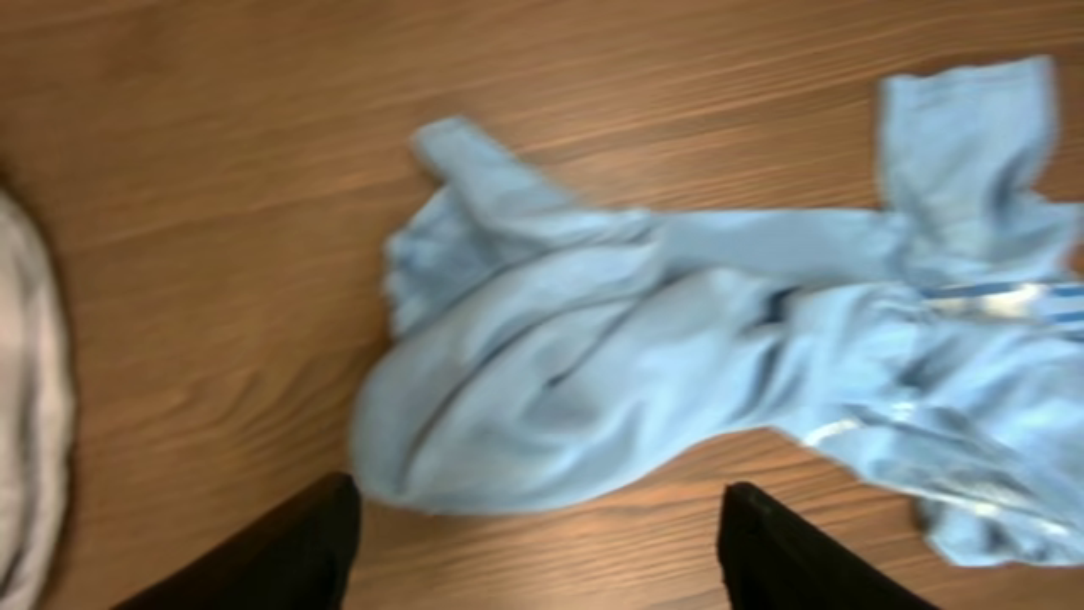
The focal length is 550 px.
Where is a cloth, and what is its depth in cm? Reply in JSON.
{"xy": [622, 332], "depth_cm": 30.8}
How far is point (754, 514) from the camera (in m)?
0.081
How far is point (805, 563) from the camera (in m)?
0.066
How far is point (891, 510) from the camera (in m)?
0.348
